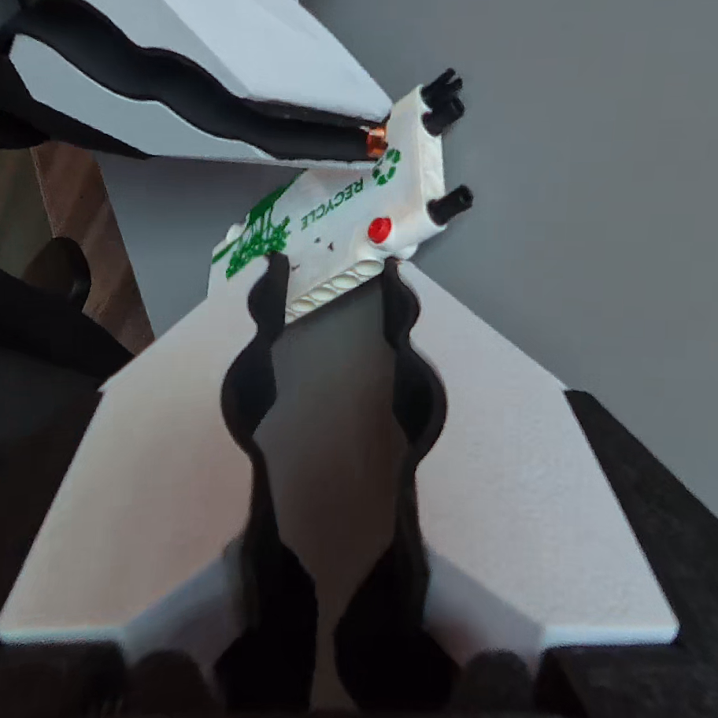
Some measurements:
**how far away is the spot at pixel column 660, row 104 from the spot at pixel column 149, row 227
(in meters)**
0.195 meters

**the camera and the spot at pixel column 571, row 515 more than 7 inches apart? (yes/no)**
no

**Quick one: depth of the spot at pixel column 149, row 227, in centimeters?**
24.9 centimeters

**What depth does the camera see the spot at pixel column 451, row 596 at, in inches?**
2.8 inches

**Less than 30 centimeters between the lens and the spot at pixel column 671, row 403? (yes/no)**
yes

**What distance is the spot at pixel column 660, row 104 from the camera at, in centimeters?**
11.2 centimeters

